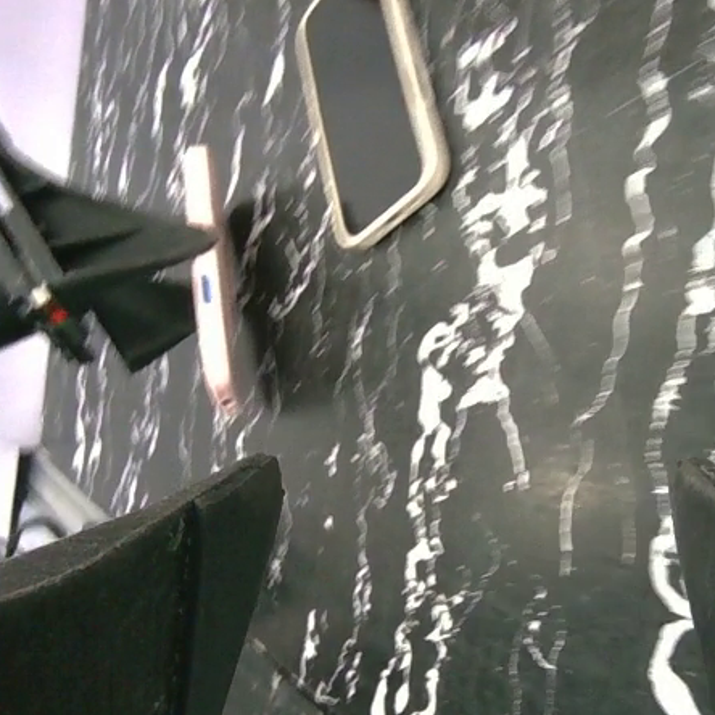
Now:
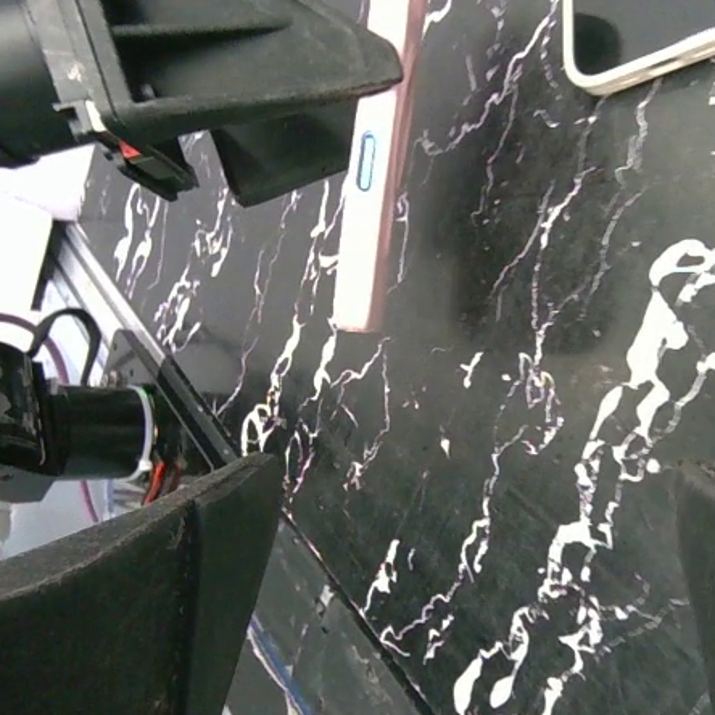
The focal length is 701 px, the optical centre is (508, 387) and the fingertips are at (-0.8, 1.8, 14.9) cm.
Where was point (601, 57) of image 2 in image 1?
[352, 224]
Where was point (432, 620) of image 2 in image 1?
[348, 663]
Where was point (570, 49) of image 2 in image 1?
[342, 223]
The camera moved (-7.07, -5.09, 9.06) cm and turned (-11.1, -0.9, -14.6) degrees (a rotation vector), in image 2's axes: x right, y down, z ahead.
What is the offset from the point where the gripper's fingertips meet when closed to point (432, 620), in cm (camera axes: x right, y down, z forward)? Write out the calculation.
Match in image 1: (348, 663)
Lens distortion: small
Corrected for the turn = (348, 663) rotated by (11.1, 0.9, 14.6) degrees = (323, 472)
Disparity in y = 472 - 620 = -148 px
Pixels from centre = 472 - 387 = 85 px
Depth = (focal length * move down - pixels from centre * move ahead) / disparity = (701 * (-5.09) - 85 * 9.06) / (-148) = (-3568.09 - 770.1) / (-148) = -4338.19 / (-148) = 29.3 cm
Right of the camera = (x - centre x) * depth / focal length = (432 - 508) * 29.3 / 701 = -3.2 cm
Down from the camera = (y - centre y) * depth / focal length = (620 - 387) * 29.3 / 701 = 9.7 cm
Offset = (right, down, depth) - fingertips = (-3.2, 9.7, 29.3) - (-0.8, 1.8, 14.9) = (-2.4, 7.9, 14.4) cm
Would the fingertips close on that exact spot? no
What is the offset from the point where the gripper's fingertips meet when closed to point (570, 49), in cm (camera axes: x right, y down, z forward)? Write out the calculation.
Match in image 1: (342, 223)
Lens distortion: small
Corrected for the turn = (342, 223) rotated by (11.1, 0.9, 14.6) degrees = (410, 34)
Disparity in x = 410 - 570 = -160 px
Pixels from centre = 410 - 508 = -98 px
Depth = (focal length * move right - pixels from centre * move ahead) / disparity = (701 * (-7.07) - (-98) * 9.06) / (-160) = (-4956.07 - (-887.88)) / (-160) = -4068.19 / (-160) = 25.4 cm
Right of the camera: about 2.3 cm
Down from the camera: about -12.4 cm
Offset = (right, down, depth) - fingertips = (2.3, -12.4, 25.4) - (-0.8, 1.8, 14.9) = (3.1, -14.2, 10.5) cm
Would the fingertips close on that exact spot? no
